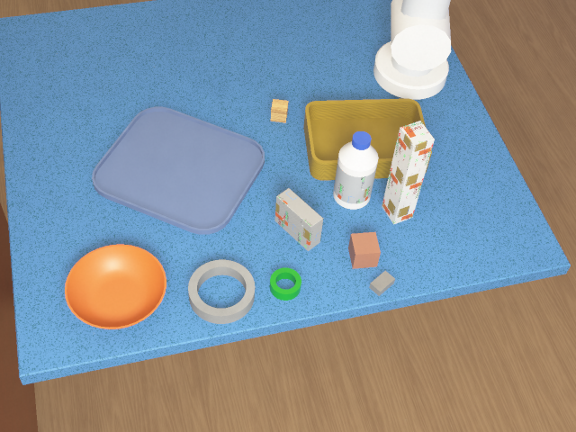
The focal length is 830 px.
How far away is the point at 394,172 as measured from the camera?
1.338m

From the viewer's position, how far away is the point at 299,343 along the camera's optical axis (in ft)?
7.409

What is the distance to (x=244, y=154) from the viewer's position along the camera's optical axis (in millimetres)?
1481

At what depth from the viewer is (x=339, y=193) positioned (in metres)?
1.407

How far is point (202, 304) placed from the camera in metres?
1.266

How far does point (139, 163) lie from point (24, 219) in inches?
8.50

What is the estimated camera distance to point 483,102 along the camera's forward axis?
2861 mm

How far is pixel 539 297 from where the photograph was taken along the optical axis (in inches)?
93.94

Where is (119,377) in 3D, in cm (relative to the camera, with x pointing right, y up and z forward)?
(-44.1, -42.2, 217.2)

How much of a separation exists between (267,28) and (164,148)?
0.383 metres

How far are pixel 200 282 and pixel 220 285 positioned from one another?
0.113 ft

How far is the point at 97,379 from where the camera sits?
216.6cm

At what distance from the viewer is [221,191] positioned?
4.685 ft

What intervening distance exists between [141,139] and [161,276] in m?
0.318

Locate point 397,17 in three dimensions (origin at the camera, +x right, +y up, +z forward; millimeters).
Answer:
(200, 362, 1507)

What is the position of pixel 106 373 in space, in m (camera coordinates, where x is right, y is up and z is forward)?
(-0.474, -0.413, 2.177)

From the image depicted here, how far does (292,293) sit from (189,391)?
0.962 meters

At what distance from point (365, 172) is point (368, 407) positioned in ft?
3.256

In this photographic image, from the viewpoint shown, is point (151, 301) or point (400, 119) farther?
point (400, 119)
